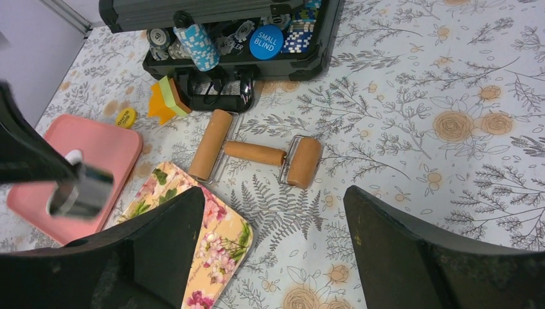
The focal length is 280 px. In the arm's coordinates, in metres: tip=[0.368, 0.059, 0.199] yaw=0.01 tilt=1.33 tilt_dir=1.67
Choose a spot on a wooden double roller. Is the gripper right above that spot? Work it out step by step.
Wooden double roller: at (256, 153)
Where the gripper would land: (339, 241)
Gap right in the picture ~ -0.091 m
Gap up in the picture ~ 0.115 m
Picture right, in the arm's axes = (cos(yaw), sin(yaw)) = (cos(0.01), sin(0.01)) = (1.000, 0.010)
Picture up, in the arm's axes = (-sin(yaw), cos(yaw)) = (-0.010, 1.000)
Move = gap right * picture right + gap up * picture up = -0.091 * (1.000, 0.010) + 0.115 * (-0.010, 1.000) = (-0.092, 0.114) m
Goal = tip + move = (0.368, 0.059) + (-0.092, 0.114) = (0.276, 0.173) m
Length of the move = sqrt((-0.092)**2 + 0.114**2) = 0.146 m
Lined up (within 0.02 m)? 0.146 >= 0.02, so no
